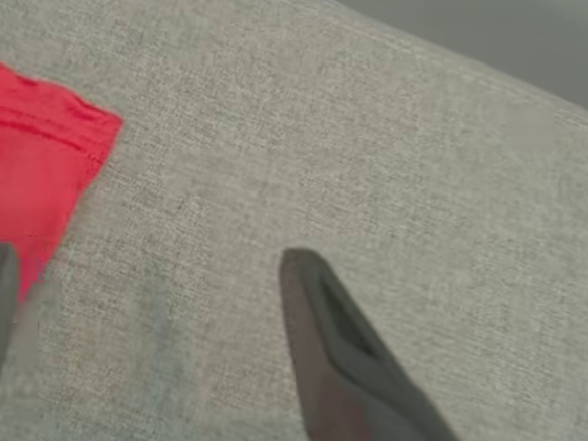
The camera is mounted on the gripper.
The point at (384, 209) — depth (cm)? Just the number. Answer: 24.3
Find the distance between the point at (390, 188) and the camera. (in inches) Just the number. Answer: 9.7
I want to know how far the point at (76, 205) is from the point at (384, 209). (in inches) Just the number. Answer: 4.2
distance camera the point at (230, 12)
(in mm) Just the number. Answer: 234
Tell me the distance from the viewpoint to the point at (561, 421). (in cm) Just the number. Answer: 25.6
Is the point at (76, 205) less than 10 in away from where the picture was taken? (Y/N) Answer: Y
